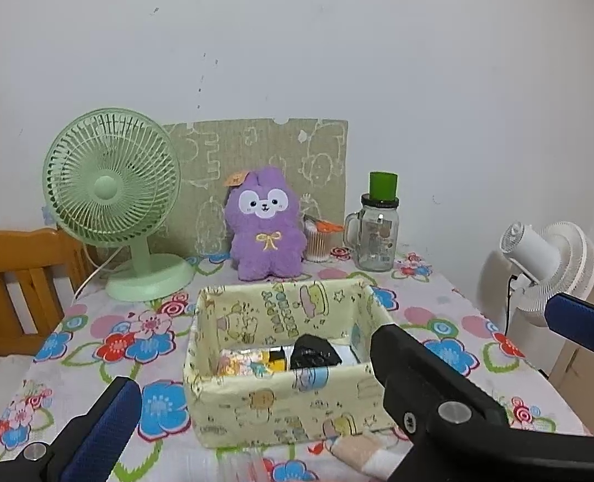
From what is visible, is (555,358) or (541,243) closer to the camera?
(541,243)

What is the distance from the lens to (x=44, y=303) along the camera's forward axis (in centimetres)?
64.6

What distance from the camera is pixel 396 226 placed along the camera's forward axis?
62.0 cm

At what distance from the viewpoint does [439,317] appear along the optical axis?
0.494 m

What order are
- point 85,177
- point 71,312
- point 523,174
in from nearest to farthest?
point 85,177 < point 71,312 < point 523,174

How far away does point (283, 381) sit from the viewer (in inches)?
9.51

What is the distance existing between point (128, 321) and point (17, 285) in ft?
1.517

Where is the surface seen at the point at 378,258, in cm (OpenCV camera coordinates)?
(15.4, 3.1, 63.3)

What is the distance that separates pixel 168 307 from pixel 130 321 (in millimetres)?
68

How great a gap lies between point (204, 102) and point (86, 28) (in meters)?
0.324

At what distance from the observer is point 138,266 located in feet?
1.878

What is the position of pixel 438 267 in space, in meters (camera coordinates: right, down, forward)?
(0.376, 0.062, 0.844)

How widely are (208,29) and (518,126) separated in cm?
79.1

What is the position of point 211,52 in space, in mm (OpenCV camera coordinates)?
(-161, -379, 583)

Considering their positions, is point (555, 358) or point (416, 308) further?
point (555, 358)

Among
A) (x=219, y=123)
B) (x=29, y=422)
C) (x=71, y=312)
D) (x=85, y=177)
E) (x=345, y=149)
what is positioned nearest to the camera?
(x=29, y=422)

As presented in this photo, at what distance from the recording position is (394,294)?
0.560 m

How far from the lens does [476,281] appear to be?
2.911 ft

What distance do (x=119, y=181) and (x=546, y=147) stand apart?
106.4cm

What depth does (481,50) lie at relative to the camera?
0.659 meters

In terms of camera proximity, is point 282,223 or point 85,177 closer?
point 85,177

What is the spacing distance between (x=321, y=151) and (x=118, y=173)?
1.366 ft

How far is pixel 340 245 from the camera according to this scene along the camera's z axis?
2.495 ft
